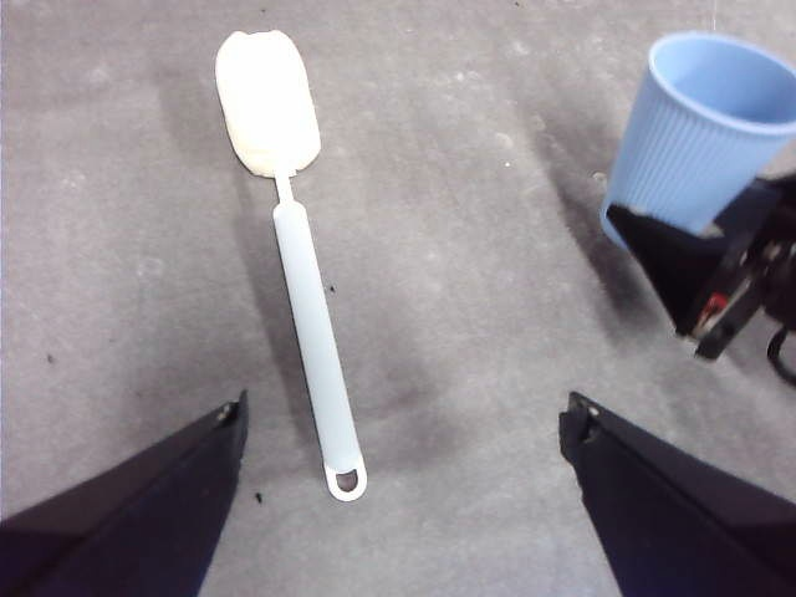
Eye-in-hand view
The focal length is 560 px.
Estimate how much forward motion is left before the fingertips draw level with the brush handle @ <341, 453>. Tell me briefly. Approximately 4.8 in.
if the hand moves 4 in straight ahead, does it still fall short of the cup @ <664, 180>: yes
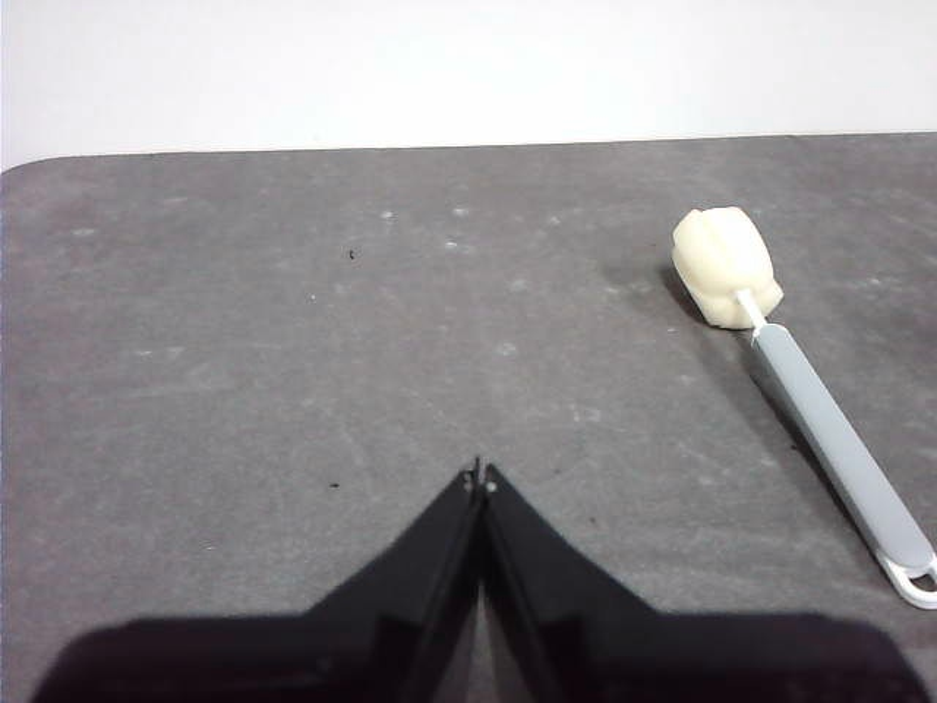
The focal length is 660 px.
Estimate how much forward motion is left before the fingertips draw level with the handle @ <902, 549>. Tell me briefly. Approximately 4.0 in.
